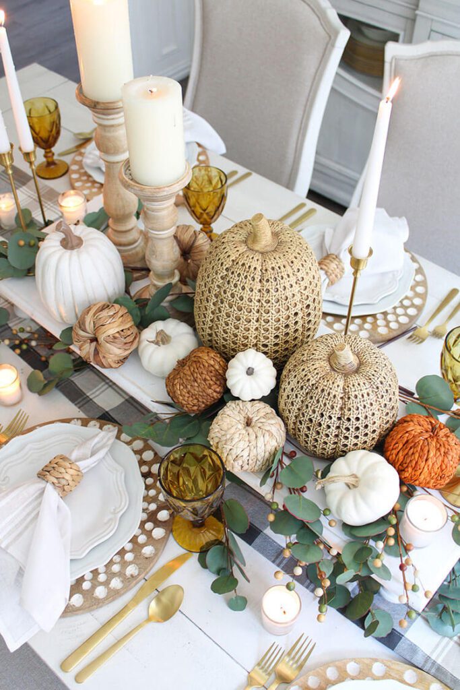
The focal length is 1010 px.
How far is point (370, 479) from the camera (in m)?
1.345
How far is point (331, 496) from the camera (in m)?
1.376
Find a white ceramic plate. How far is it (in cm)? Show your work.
Pixel: (367, 284)
Endpoints: (300, 233), (399, 300)
Size in pixels = sqrt((399 - 300)^2 + (300 - 233)^2) = 120 px
True size: about 22.3 cm
Depth = focal length * true size / size in pixels = 1010 * 22.3 / 120 = 187.7 cm
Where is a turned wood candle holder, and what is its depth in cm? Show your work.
Pixel: (112, 185)
Endpoints: (79, 83), (133, 264)
Size in pixels = sqrt((133 - 79)^2 + (264 - 83)^2) = 189 px
True size: about 32.6 cm
Depth = focal length * true size / size in pixels = 1010 * 32.6 / 189 = 174.2 cm
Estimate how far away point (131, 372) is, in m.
1.578
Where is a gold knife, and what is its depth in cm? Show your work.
Pixel: (124, 611)
Endpoints: (62, 669), (189, 552)
Size in pixels = sqrt((189 - 62)^2 + (669 - 552)^2) = 173 px
True size: about 26.0 cm
Depth = focal length * true size / size in pixels = 1010 * 26.0 / 173 = 151.8 cm
